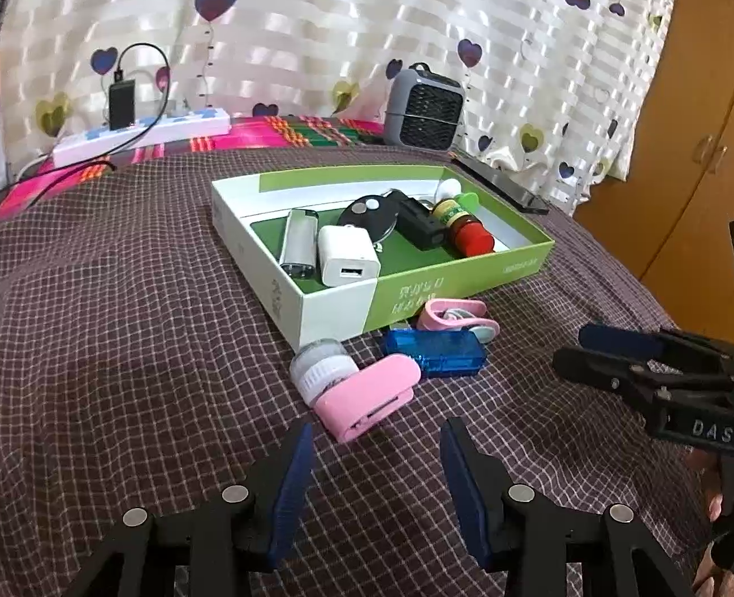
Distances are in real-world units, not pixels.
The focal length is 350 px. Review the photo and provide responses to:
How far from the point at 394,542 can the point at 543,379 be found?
0.450 feet

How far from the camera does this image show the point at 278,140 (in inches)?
16.51

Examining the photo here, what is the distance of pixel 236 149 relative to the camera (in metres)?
0.35

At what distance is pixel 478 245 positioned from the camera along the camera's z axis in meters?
0.25

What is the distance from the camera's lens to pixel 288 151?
1.250 ft

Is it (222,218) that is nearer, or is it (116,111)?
(222,218)

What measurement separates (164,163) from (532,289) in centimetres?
36.0

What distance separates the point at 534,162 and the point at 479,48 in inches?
13.13

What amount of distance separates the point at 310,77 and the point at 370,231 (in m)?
0.43

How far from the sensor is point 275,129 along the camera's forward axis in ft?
1.51

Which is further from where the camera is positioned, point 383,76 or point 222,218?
point 383,76

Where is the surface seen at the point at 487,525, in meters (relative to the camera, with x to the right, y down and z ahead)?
(0.027, 0.050, 0.062)

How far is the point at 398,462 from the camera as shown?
0.13 meters

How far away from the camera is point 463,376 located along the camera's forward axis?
0.18m

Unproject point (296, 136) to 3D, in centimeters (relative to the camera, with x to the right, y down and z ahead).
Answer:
(-9.9, -22.9, 44.7)

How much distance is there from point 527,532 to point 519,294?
22.8 cm

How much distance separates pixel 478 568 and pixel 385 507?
4.8 centimetres

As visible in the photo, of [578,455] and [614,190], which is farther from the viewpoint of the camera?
[614,190]

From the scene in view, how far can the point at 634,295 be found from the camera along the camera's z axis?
34.3 centimetres

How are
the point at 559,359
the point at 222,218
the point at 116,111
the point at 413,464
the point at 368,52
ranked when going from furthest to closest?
the point at 368,52, the point at 116,111, the point at 222,218, the point at 559,359, the point at 413,464

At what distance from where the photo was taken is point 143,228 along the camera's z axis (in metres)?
0.21

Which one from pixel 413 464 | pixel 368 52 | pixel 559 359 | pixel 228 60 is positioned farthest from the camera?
pixel 368 52

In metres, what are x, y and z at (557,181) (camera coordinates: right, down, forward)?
(0.544, -0.353, 0.861)
